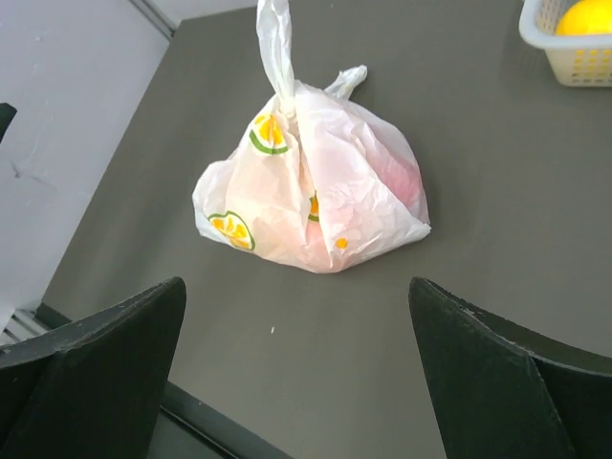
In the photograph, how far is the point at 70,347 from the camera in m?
0.08

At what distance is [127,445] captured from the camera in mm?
99

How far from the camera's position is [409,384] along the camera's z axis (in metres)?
0.39

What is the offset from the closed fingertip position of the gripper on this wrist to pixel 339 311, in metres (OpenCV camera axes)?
(0.043, 0.072, 0.298)

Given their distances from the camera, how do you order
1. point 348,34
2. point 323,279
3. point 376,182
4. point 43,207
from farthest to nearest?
point 43,207 > point 348,34 > point 323,279 > point 376,182

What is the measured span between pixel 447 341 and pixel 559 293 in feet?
1.02

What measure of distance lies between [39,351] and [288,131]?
370 millimetres

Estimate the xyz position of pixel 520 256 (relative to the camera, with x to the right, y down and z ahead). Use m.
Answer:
(0.216, 0.023, 0.376)

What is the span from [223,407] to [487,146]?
1.492ft

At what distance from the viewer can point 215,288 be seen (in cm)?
54.9

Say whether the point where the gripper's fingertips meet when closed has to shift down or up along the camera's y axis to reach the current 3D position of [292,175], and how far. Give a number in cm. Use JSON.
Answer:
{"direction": "up", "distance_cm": 8.1}

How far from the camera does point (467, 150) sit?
1.439ft

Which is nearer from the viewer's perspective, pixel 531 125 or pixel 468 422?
pixel 468 422

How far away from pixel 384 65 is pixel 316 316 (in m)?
0.37

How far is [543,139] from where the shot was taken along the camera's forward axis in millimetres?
403

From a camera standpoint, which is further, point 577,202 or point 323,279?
point 323,279

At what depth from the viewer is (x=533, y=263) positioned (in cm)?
36.8

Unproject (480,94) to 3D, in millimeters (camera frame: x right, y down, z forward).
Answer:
(214, -172, 457)

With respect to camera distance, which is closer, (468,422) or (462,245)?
(468,422)

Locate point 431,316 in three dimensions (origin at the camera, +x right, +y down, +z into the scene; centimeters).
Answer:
(4.1, 2.7, 12.3)

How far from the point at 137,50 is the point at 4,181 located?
16.73 inches

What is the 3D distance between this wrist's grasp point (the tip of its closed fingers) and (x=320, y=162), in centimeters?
25.6

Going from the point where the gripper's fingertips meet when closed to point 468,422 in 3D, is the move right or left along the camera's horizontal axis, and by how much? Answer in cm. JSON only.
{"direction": "right", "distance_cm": 4.6}

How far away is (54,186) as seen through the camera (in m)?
0.81

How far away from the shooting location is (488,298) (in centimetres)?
37.7

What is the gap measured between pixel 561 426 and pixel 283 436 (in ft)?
1.39

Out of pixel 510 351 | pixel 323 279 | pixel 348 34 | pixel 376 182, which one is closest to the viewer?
pixel 510 351
